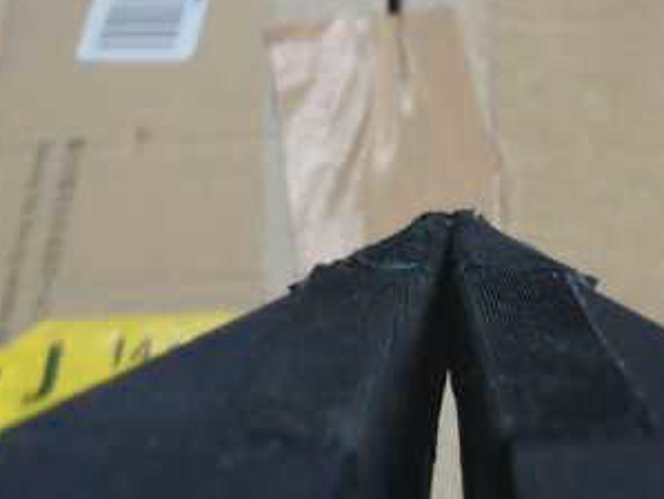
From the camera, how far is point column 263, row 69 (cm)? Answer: roughly 33.3 cm
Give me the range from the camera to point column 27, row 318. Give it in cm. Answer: roughly 30.0 cm
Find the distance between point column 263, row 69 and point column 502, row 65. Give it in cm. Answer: roughly 5.6 cm
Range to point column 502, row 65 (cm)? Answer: roughly 32.7 cm
